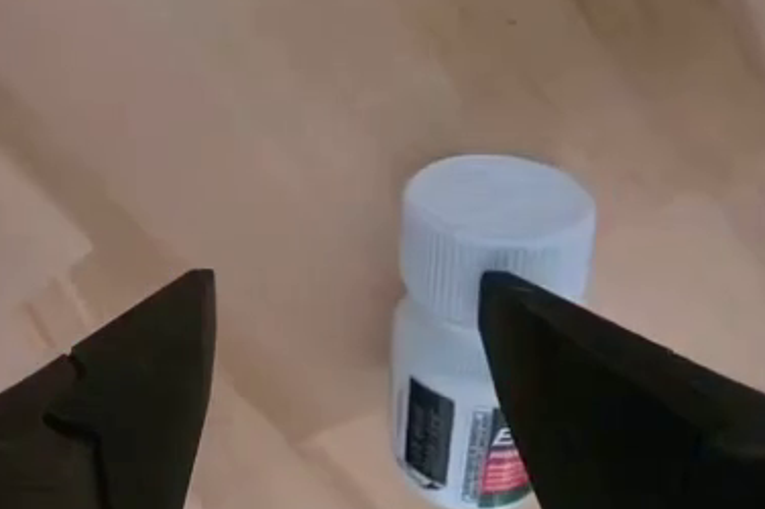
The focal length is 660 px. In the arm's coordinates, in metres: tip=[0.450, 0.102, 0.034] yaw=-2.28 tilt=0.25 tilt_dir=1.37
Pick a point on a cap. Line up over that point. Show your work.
Cap: at (493, 229)
Spot straight below the gripper: (379, 191)
Error right in the image ≈ 0.021 m
Error up in the image ≈ 0.009 m (measured parallel to the ground, though from here the point appears below the landing spot)
Image right, in the arm's axes = (cos(yaw), sin(yaw)) = (cos(-2.28), sin(-2.28)) = (-0.651, -0.759)
Image up, in the arm's axes = (-sin(yaw), cos(yaw)) = (0.759, -0.651)
Move = error right * image right + error up * image up = 0.021 * (-0.651, -0.759) + 0.009 * (0.759, -0.651) = (-0.007, -0.022) m
Goal = tip + move = (0.450, 0.102) + (-0.007, -0.022) = (0.443, 0.080) m
Length of the move = sqrt((-0.007)^2 + (-0.022)^2) = 0.023 m
Already lined up (within 0.02 m)? 0.023 >= 0.02, so no
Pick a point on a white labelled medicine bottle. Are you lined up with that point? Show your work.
White labelled medicine bottle: at (473, 345)
Spot straight below the gripper: (379, 191)
Error right in the image ≈ 0.021 m
Error up in the image ≈ -0.012 m
Image right, in the arm's axes = (cos(yaw), sin(yaw)) = (cos(-2.28), sin(-2.28)) = (-0.651, -0.759)
Image up, in the arm's axes = (-sin(yaw), cos(yaw)) = (0.759, -0.651)
Move = error right * image right + error up * image up = 0.021 * (-0.651, -0.759) + (-0.012) * (0.759, -0.651) = (-0.023, -0.008) m
Goal = tip + move = (0.450, 0.102) + (-0.023, -0.008) = (0.427, 0.094) m
Length of the move = sqrt((-0.023)^2 + (-0.008)^2) = 0.024 m
Lined up (within 0.02 m)? 0.024 >= 0.02, so no
